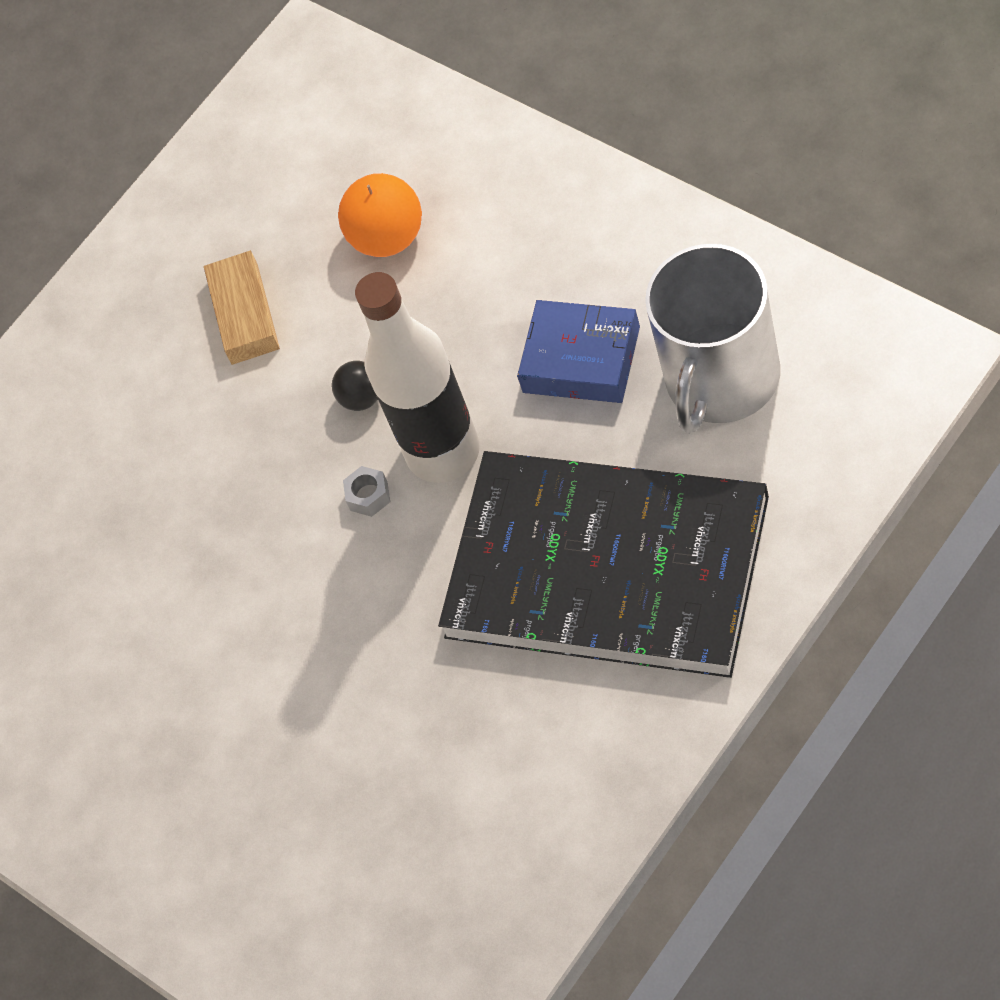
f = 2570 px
- Give me the direct distance from the book near column 606, row 563 to the bottle near column 415, row 385.
a) 0.6 ft b) 0.2 ft c) 0.3 ft d) 1.3 ft
- a
- What is the depth value of the block near column 241, row 307?
a) 13.2 ft b) 6.8 ft
- b
- Is the distance from the camera to point column 165, row 170 smaller than the distance from the camera to the bottle near column 415, row 385?
a) No b) Yes
- a
- Tell me the distance between the block near column 241, row 307 and the box near column 579, row 351.
a) 0.5 ft b) 0.9 ft
- b
- Depth-wise, the box near column 579, row 351 or point column 814, row 234: which comes first?
a) the box near column 579, row 351 b) point column 814, row 234
- a
- Would you say the book near column 606, row 563 lies more than 5 ft from where the camera is?
a) No b) Yes
- b
- Measure how far point column 165, row 170 and point column 447, row 147 are from each other.
a) 1.5 ft b) 2.9 ft c) 0.8 ft d) 5.5 ft
- c
